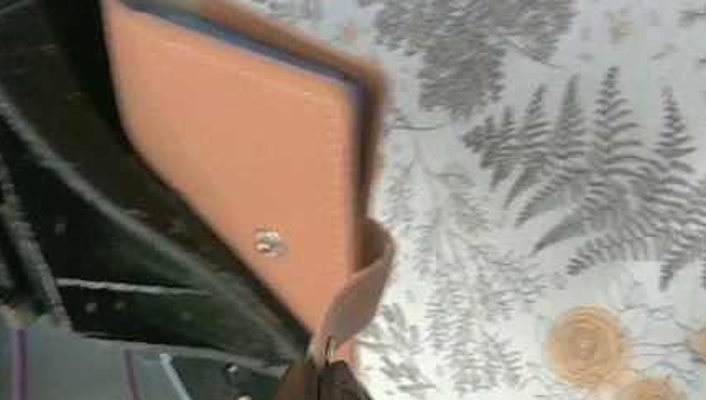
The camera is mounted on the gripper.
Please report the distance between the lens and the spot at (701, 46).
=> It's roughly 0.347 metres from the lens.
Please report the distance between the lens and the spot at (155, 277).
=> It's roughly 0.198 metres from the lens.
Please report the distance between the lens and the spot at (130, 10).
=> It's roughly 0.164 metres from the lens.
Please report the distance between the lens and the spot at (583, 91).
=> It's roughly 0.378 metres from the lens.
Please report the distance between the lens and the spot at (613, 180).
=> It's roughly 0.359 metres from the lens.
